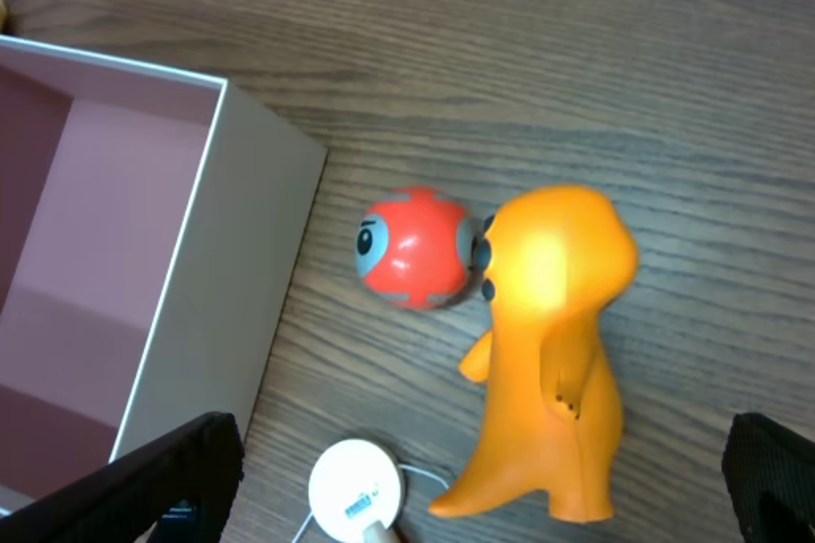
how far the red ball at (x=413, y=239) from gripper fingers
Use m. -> about 0.140 m
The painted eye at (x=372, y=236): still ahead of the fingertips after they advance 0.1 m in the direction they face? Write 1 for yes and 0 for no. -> 1
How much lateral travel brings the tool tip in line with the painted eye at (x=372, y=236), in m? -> 0.046 m to the left
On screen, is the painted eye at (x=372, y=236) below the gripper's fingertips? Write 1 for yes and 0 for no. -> 0
